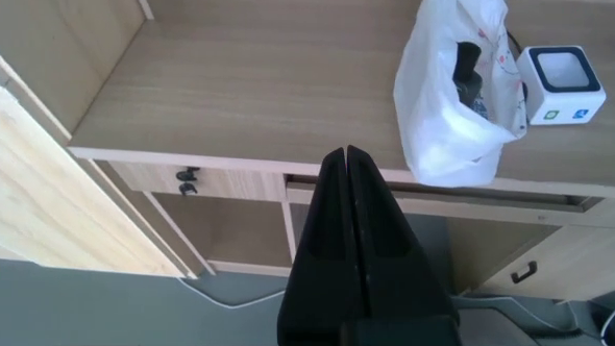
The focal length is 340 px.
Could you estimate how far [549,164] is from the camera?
487mm

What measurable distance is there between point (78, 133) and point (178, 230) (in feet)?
1.229

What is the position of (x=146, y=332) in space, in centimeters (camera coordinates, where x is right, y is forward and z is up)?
(-49.8, 105.3, -49.5)

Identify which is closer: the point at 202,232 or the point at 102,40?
the point at 102,40

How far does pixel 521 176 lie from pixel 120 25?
0.714 metres

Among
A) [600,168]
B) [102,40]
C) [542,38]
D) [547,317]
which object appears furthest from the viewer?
[547,317]

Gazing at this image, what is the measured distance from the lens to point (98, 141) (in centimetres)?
51.8

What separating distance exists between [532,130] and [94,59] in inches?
27.98

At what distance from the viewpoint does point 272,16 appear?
0.705m

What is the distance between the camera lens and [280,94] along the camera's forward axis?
0.569 metres

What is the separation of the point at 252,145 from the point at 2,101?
1.069ft

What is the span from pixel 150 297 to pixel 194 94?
829 millimetres

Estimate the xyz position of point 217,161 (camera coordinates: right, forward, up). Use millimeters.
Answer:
(-133, 505, 18)

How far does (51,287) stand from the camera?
1.139 m

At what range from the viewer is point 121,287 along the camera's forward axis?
3.717ft

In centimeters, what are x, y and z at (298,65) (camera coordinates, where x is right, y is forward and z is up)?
(-1.6, 61.2, 19.4)

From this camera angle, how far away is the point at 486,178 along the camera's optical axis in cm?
46.0

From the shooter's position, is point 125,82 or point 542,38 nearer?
point 125,82

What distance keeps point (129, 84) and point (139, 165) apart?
0.143m

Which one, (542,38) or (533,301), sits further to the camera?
(533,301)

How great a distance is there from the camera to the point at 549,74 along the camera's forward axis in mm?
509

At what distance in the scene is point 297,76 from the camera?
1.945 feet

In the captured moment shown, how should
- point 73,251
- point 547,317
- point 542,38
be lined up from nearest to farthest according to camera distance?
point 542,38 < point 73,251 < point 547,317
